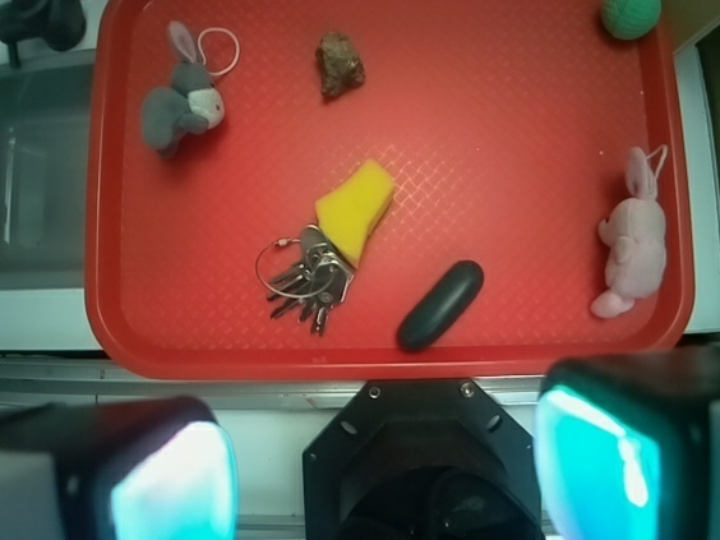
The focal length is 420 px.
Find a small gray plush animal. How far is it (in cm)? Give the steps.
Position in the image: (180, 110)
Edge pixels: (143, 102), (208, 72)
Apparent size = sqrt((208 - 143)**2 + (102 - 72)**2) = 72 px
Actual size ~ 4.2 cm
Distance from the camera = focal length * actual size / apparent size = 420 * 4.2 / 72 = 24.5 cm
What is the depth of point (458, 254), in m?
0.279
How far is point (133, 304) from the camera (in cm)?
27.0
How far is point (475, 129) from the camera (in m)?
0.285
